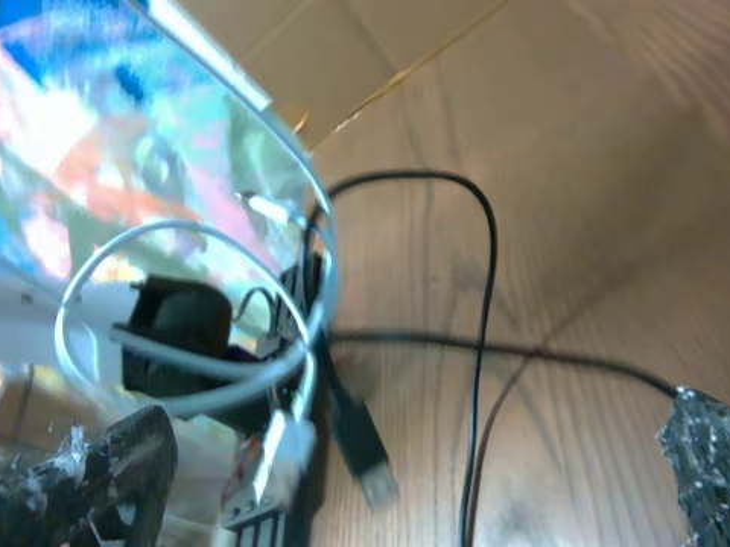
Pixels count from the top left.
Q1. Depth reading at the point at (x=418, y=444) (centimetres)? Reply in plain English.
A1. The camera is 35.1 centimeters from the point at (x=418, y=444).

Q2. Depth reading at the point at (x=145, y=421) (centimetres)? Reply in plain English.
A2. The camera is 9.0 centimeters from the point at (x=145, y=421).

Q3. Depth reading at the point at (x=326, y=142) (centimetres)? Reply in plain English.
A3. The camera is 87.0 centimeters from the point at (x=326, y=142).

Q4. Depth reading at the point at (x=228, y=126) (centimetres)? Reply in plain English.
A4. The camera is 89.3 centimeters from the point at (x=228, y=126).

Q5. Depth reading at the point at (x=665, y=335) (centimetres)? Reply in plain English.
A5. The camera is 27.4 centimeters from the point at (x=665, y=335).

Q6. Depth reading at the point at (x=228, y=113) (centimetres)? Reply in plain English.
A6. The camera is 87.5 centimeters from the point at (x=228, y=113).

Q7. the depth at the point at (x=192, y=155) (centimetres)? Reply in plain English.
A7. The point at (x=192, y=155) sits about 93.6 centimeters away.

